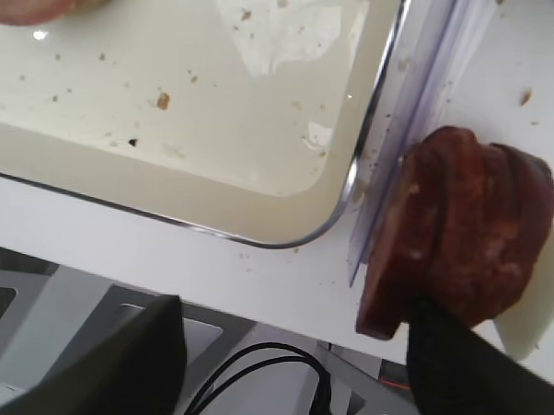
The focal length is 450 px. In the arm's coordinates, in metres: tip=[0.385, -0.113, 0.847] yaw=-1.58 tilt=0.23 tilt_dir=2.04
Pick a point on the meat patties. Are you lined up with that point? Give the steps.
Meat patties: at (460, 231)
Going straight down, the gripper lands at: (324, 231)
Offset right in the picture ≈ 0.040 m
Offset up in the picture ≈ 0.024 m
Picture right, in the arm's axes = (cos(yaw), sin(yaw)) = (cos(-1.58), sin(-1.58)) = (-0.009, -1.000)
Picture up, in the arm's axes = (-sin(yaw), cos(yaw)) = (1.000, -0.009)
Move = offset right × picture right + offset up × picture up = 0.040 × (-0.009, -1.000) + 0.024 × (1.000, -0.009) = (0.024, -0.040) m
New position = tip + move = (0.385, -0.113) + (0.024, -0.040) = (0.409, -0.153) m
Distance to move = √(0.024² + (-0.040)²) = 0.047 m
Lined up (within 0.02 m)? 0.047 ≥ 0.02, so no
